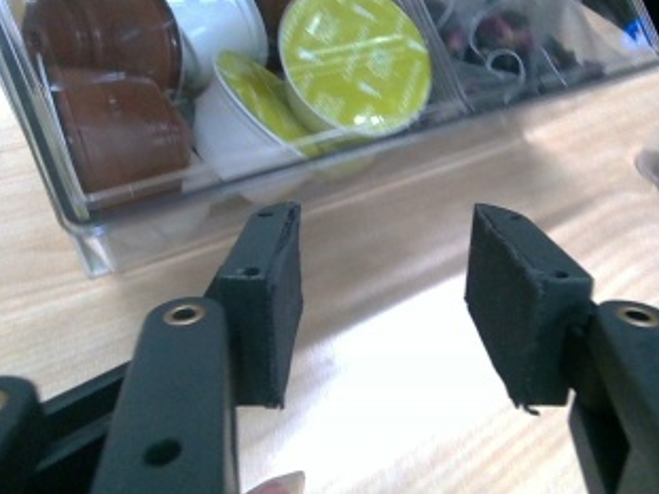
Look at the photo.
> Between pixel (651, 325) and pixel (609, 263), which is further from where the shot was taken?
Pixel (609, 263).
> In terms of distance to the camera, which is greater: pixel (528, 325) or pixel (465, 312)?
Pixel (465, 312).
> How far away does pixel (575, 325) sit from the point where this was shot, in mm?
76 mm.
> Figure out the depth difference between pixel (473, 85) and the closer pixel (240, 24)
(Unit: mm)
35 mm.
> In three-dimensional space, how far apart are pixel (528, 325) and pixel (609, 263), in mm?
191 mm.
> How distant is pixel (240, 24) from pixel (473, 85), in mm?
105 mm.
